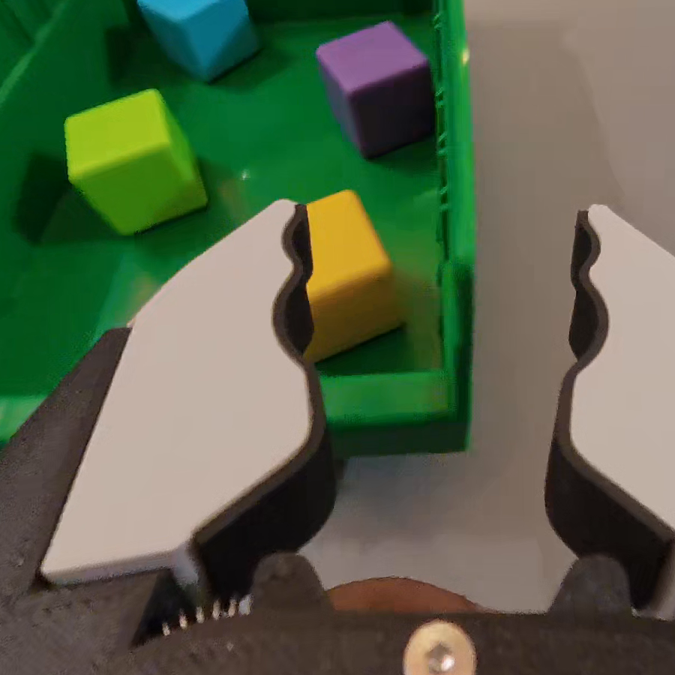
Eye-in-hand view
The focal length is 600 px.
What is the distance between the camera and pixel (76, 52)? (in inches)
13.1 in or so.
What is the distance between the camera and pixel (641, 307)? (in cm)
Looks like 8.7 cm.
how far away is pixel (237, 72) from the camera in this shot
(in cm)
About 34.6 cm.
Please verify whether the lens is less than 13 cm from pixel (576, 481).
yes
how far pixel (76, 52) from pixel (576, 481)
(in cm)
Somewhere around 35.2 cm.
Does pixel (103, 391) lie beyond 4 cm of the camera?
yes
